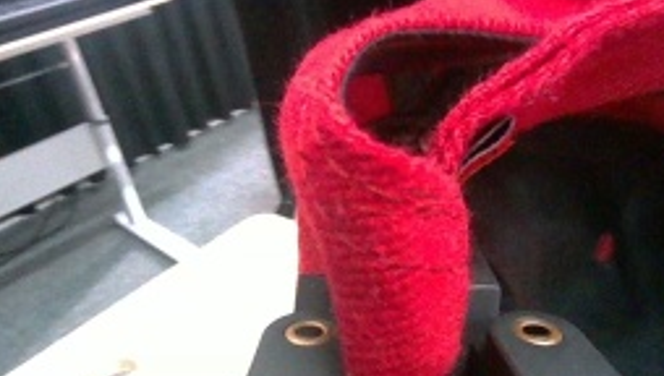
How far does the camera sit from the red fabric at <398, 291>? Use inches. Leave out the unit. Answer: 2.5
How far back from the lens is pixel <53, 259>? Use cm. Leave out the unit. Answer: 183.0
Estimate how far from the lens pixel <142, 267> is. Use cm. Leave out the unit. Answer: 170.8
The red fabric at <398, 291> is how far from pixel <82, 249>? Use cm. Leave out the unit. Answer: 199.5
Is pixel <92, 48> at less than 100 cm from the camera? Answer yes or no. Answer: no
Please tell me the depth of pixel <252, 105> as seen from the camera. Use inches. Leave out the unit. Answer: 107.6
